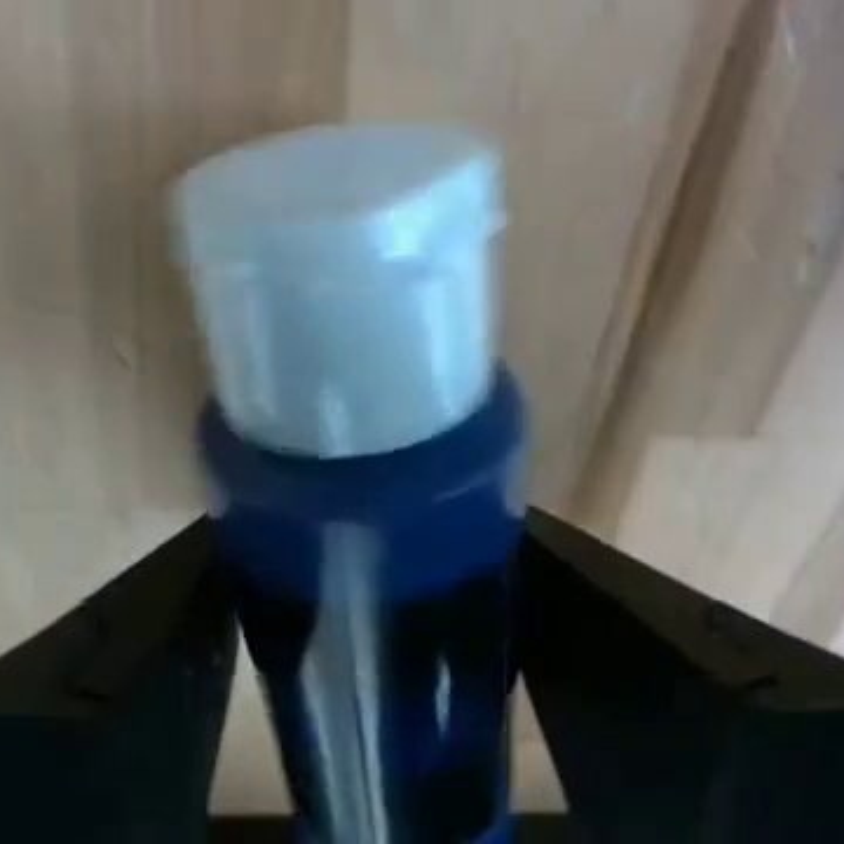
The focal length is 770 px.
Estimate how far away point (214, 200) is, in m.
0.069
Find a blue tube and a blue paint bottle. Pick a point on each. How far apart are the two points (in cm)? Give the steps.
Blue tube: pixel (362, 540), depth ≈ 7.3 cm
Blue paint bottle: pixel (336, 214), depth ≈ 6.5 cm
Difference across the image ≈ 2.9 cm
Depth difference = 7.3 - 6.5 = 0.8 cm
Distance = √(difference across the image² + depth difference²) = √(2.9² + 0.8²) = 3.0 cm
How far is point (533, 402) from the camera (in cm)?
9.7
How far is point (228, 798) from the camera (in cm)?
14.5
